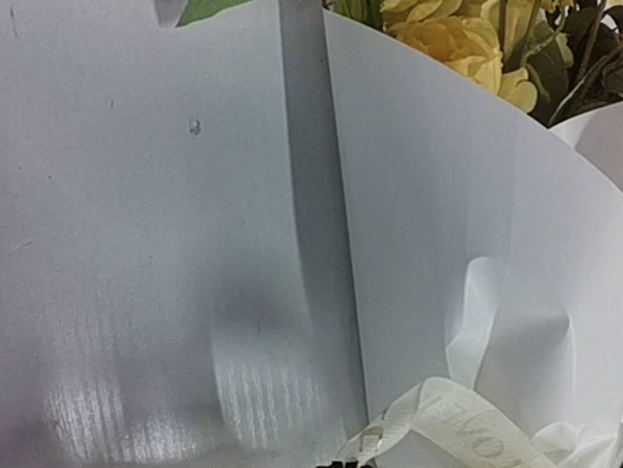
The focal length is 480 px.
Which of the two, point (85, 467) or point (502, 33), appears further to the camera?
point (502, 33)

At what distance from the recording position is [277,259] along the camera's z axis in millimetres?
157

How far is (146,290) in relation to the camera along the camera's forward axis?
0.128m

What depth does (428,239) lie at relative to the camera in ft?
0.454

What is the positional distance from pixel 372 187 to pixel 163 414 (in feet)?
0.304

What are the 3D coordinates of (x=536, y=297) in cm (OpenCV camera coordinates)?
(6.6, 1.9, 13.1)

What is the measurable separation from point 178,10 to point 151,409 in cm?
12.0

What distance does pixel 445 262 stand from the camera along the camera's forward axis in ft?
0.445

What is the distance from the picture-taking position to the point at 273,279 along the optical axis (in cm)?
15.5

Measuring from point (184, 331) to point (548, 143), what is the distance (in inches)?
4.58

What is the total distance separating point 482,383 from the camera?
141mm

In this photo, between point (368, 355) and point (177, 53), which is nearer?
point (177, 53)

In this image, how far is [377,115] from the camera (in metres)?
0.141

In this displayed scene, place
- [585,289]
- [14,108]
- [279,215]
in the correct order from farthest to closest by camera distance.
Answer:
[279,215]
[585,289]
[14,108]

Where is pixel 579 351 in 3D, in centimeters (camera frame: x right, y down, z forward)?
(8.4, 3.7, 13.2)

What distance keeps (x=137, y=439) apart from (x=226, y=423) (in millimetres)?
29

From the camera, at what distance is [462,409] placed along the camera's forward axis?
0.125 m

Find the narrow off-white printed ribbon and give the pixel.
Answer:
[473,458]
